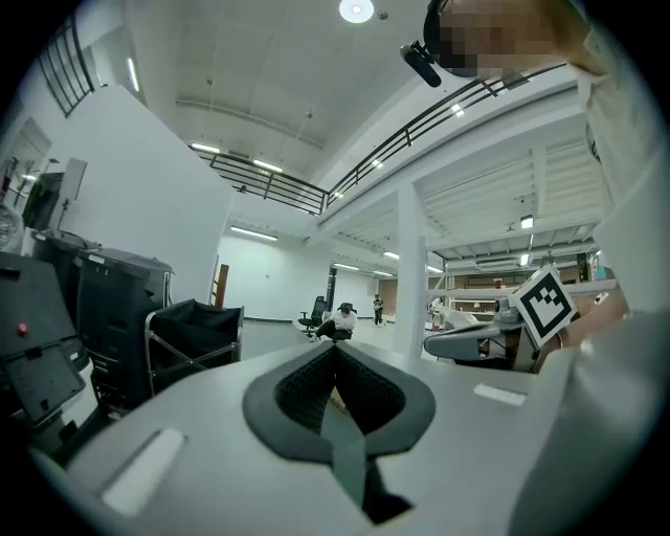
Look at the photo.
0.7 m: is the spot at pixel (451, 174) farther than that from the camera? Write 1 for yes and 0 for no.

1

What's the camera depth reading for the railed mezzanine located at (271, 183)?

3.36 m

Checking: how far is the railed mezzanine located at (271, 183) from the spot at pixel (451, 174)?

3.55 m

What's the depth to the spot at pixel (415, 304)?

1.35 m

At what distance from the camera does the spot at pixel (288, 285) appear?

4.43 m

Say the depth of the spot at pixel (298, 276).

4.61 m

Depth of the spot at pixel (267, 282) from the viewer?

4.14 m

